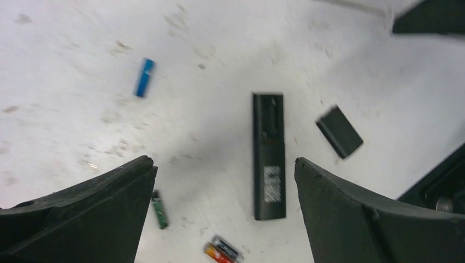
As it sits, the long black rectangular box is 1.6 cm tall.
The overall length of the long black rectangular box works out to 14.7 cm.
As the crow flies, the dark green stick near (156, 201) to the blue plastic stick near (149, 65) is 15.0 cm.
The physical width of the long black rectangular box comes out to 3.7 cm.
